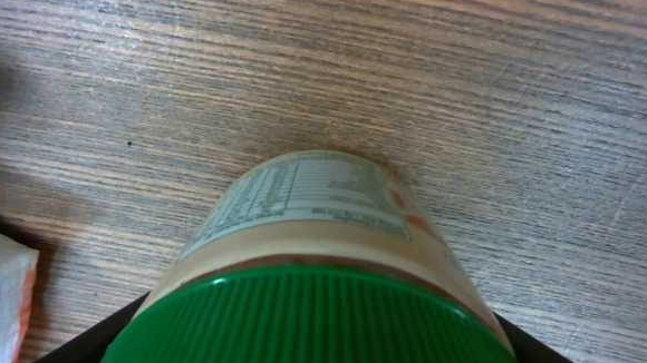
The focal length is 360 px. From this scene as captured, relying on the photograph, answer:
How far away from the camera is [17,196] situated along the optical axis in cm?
11.0

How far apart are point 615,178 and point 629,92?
0.024 metres

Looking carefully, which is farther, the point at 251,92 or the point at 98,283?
the point at 98,283

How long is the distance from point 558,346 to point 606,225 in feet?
0.150

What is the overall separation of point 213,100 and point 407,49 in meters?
0.054

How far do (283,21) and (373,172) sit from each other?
46mm

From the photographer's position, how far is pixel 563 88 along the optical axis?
9.8 cm

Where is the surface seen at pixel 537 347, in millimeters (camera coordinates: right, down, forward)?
(38, 30, 66)

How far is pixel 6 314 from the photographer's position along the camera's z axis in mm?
111

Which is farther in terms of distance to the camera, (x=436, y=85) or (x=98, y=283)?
(x=98, y=283)

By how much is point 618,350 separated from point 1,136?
0.686 ft

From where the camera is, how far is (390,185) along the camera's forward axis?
0.312 ft

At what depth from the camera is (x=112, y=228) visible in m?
0.114

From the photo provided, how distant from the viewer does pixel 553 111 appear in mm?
100

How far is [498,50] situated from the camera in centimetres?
9.5

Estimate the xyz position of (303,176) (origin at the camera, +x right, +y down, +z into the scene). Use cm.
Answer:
(-0.5, -0.1, 8.7)

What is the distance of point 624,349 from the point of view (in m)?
0.125

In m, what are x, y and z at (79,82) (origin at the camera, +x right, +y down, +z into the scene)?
(-0.069, -0.028, 0.098)

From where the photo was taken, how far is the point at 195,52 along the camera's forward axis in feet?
0.313
